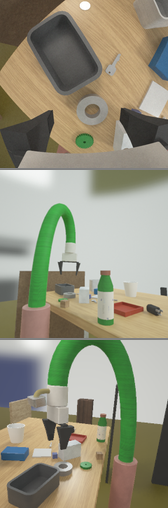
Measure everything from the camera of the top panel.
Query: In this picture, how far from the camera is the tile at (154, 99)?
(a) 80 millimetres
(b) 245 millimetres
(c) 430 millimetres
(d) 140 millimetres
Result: b
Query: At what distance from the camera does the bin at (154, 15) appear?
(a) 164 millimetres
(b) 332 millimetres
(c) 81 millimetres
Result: a
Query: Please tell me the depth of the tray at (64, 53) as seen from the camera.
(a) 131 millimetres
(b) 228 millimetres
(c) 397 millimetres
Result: b
